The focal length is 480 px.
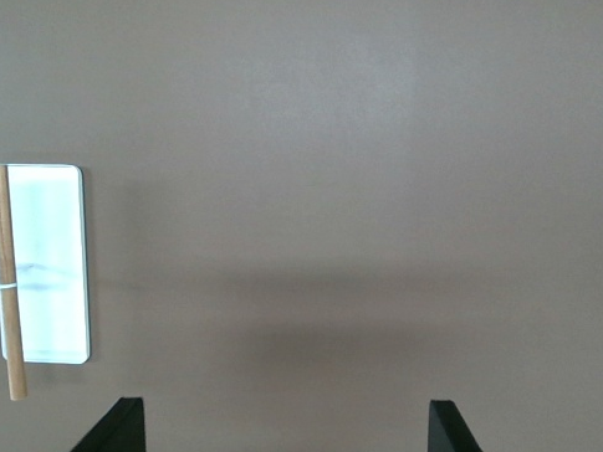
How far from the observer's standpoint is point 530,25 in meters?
0.50

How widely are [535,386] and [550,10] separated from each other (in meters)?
0.42

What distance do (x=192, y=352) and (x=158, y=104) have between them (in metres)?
0.29

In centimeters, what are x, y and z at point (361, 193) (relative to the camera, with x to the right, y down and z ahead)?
(6.8, -3.7, 54.3)

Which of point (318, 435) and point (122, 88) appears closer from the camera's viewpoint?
point (122, 88)

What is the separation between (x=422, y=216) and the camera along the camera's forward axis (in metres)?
0.54

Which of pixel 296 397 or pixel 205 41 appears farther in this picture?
pixel 296 397

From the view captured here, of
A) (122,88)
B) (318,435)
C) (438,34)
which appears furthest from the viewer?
(318,435)

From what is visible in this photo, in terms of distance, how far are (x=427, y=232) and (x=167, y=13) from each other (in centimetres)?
37.9

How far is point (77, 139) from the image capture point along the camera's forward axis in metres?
0.56

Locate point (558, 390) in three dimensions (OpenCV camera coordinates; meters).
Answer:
(0.305, 0.195, 0.554)

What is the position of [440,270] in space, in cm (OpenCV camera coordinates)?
(16.0, 5.1, 54.7)

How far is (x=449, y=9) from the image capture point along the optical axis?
50.8 cm

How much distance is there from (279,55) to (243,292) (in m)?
0.27

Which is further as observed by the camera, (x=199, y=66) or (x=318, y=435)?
(x=318, y=435)

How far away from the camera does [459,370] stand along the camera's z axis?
561mm

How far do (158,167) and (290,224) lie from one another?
6.49 inches

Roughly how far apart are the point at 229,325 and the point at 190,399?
0.11m

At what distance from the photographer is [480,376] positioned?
56.0cm

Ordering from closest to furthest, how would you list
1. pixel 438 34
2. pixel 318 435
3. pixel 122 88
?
1. pixel 438 34
2. pixel 122 88
3. pixel 318 435

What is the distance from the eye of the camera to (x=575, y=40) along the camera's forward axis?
50.1 centimetres

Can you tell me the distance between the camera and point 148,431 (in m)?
0.61

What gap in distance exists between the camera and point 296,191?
54.9 centimetres
